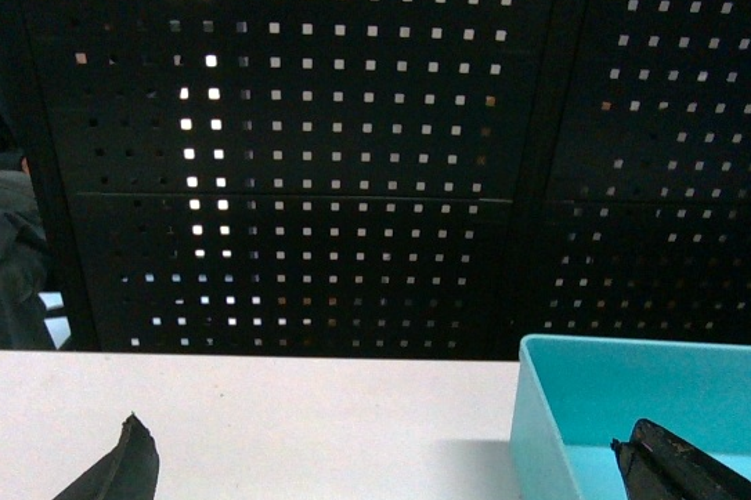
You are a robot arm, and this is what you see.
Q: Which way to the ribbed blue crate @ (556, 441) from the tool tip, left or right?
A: right
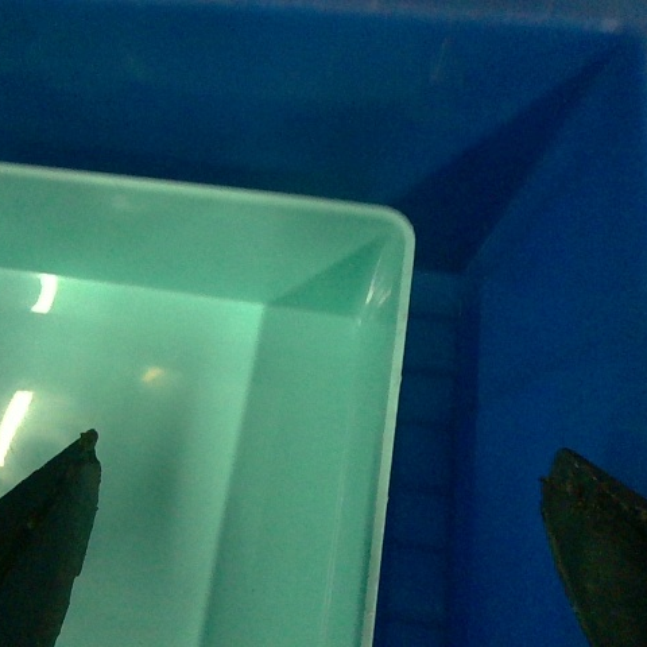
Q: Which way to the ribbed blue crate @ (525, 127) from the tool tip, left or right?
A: right
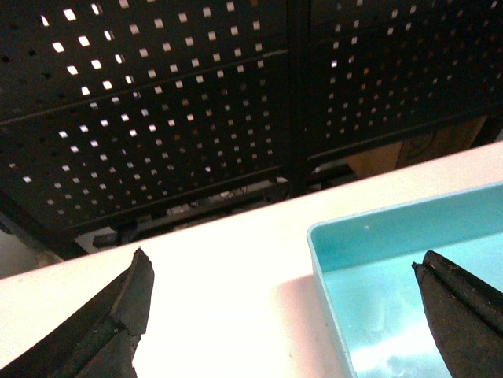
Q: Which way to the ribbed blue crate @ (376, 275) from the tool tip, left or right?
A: right
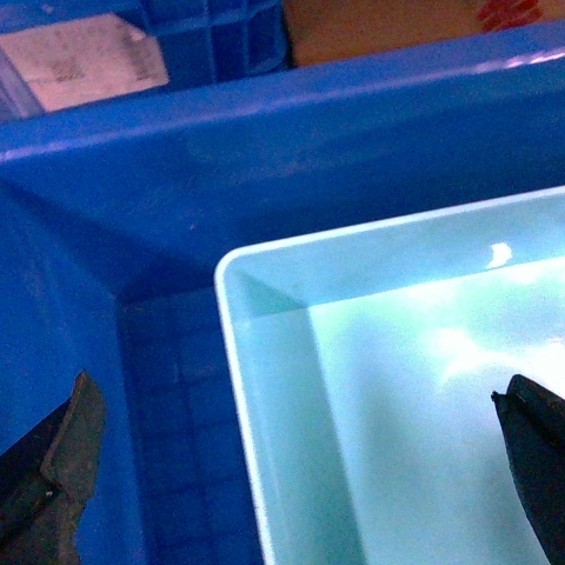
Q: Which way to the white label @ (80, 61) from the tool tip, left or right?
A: left
